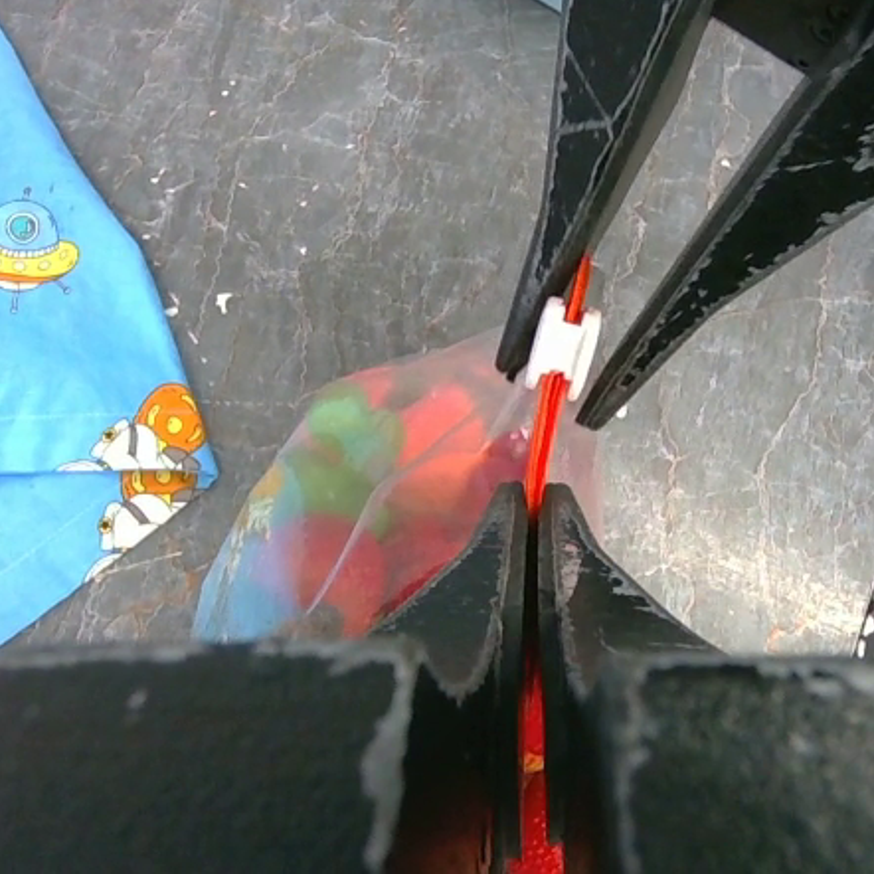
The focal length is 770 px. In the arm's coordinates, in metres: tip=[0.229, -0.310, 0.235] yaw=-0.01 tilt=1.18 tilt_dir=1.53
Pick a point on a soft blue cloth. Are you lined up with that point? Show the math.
Soft blue cloth: pixel (52, 430)
Spot straight below the gripper: (499, 576)
Gap right in the picture ≈ -0.203 m
Gap up in the picture ≈ 0.063 m
Picture right, in the arm's axes = (cos(yaw), sin(yaw)) = (cos(-0.01), sin(-0.01)) = (1.000, -0.010)
Picture up, in the arm's axes = (-sin(yaw), cos(yaw)) = (0.010, 1.000)
Move = gap right × picture right + gap up × picture up = -0.203 × (1.000, -0.010) + 0.063 × (0.010, 1.000) = (-0.202, 0.065) m
Target = tip + move = (0.229, -0.310) + (-0.202, 0.065) = (0.027, -0.245) m
Distance to move = √((-0.202)² + 0.065²) = 0.212 m
Lined up (within 0.02 m)? 0.212 ≥ 0.02, so no
